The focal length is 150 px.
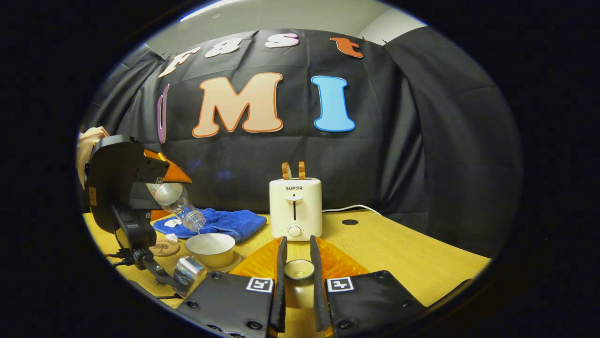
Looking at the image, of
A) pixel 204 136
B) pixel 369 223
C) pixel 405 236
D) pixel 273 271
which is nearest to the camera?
pixel 273 271

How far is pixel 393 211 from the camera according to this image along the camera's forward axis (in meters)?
0.597

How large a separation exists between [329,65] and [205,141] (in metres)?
0.715

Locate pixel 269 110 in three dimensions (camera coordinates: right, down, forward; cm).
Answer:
(-12.2, -28.3, 53.8)

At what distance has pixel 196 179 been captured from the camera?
1.772 ft

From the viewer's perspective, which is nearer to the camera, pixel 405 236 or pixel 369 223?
pixel 405 236

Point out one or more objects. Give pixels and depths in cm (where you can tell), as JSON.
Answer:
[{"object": "tilted bottle", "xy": [181, 204]}, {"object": "small round teacup lid", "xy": [298, 270], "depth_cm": 8.6}]

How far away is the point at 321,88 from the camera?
55.9cm

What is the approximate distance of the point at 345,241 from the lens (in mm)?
333

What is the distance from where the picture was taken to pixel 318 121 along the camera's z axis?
56.1cm

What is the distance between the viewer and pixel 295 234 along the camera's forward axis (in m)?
0.323

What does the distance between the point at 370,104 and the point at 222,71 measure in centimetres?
73.4

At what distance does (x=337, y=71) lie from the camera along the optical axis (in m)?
0.567

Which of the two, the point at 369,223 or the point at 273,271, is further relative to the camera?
the point at 369,223

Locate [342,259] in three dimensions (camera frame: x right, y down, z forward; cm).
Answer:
(2.9, 6.6, 8.3)

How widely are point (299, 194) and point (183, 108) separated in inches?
27.15

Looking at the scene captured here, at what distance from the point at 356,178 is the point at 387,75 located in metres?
0.683

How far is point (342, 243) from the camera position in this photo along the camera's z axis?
12.67 inches
